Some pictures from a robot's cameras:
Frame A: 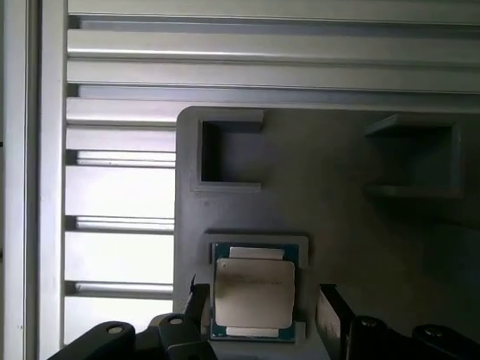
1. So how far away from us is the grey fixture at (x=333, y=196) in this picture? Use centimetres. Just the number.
19.4
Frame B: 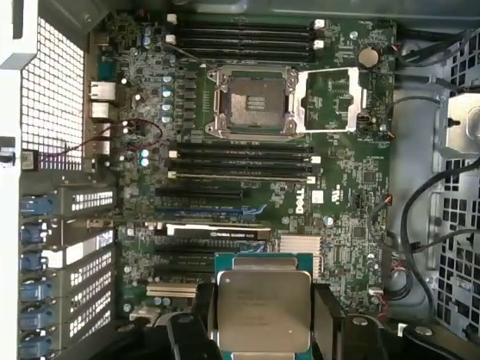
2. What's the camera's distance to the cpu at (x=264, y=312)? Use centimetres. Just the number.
15.4
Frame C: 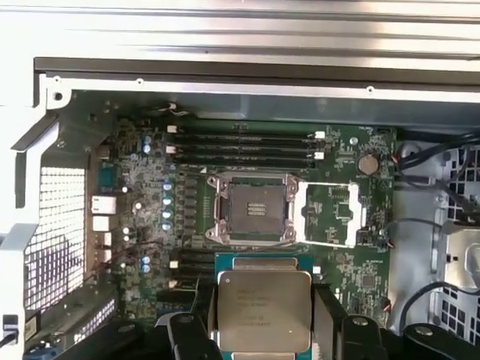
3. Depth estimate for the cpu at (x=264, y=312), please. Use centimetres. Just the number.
15.4
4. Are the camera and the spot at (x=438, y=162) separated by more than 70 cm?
No
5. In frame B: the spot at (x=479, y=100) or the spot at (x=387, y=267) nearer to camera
spot at (x=479, y=100)
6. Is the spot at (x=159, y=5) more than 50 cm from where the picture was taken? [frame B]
No
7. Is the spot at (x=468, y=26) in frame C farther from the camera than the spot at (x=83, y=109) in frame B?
Yes
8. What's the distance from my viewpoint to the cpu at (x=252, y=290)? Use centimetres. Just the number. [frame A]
18.0
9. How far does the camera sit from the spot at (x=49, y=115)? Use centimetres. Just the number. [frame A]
20.2
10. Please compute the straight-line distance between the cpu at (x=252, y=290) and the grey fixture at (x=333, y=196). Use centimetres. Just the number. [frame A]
6.9
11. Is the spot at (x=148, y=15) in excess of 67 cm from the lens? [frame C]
No
